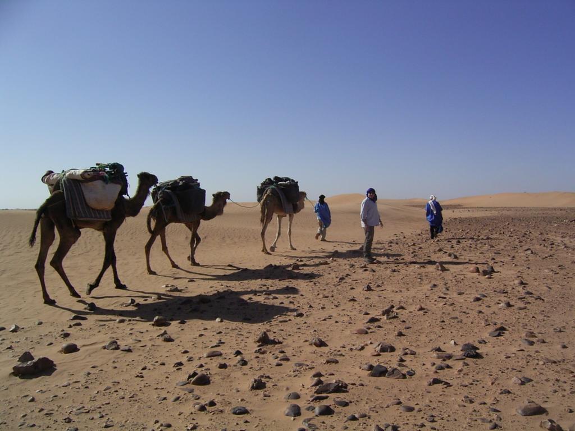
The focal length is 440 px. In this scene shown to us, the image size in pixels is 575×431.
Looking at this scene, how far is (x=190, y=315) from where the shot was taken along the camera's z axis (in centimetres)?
734

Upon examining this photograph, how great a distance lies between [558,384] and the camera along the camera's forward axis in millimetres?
4141

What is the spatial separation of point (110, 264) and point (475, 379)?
7.93 metres

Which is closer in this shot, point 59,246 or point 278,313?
point 278,313

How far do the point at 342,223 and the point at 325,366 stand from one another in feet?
73.4

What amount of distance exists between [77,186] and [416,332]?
653 cm

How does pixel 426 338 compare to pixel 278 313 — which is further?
pixel 278 313

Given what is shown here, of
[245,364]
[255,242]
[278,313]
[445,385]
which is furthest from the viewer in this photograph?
[255,242]

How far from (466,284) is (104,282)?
26.3ft

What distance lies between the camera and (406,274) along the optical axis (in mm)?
9617

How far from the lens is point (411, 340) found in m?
5.54

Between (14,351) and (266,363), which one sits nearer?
(266,363)

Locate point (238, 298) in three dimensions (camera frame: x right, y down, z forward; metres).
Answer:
(-0.92, 1.56, 8.31)

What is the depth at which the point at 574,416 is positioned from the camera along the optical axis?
11.6 ft

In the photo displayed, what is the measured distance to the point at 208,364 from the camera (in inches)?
200

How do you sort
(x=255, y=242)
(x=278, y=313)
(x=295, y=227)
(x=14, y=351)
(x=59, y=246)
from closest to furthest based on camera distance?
1. (x=14, y=351)
2. (x=278, y=313)
3. (x=59, y=246)
4. (x=255, y=242)
5. (x=295, y=227)

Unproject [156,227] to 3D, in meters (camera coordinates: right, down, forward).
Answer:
(-3.39, 0.31, 11.51)

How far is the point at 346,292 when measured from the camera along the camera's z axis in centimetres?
831

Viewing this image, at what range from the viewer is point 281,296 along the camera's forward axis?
8.40 meters

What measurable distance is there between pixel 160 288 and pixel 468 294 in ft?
20.5

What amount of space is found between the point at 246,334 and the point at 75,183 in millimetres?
4664

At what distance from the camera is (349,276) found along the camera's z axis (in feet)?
32.2

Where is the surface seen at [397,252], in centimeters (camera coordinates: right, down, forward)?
(332, 111, 1345)
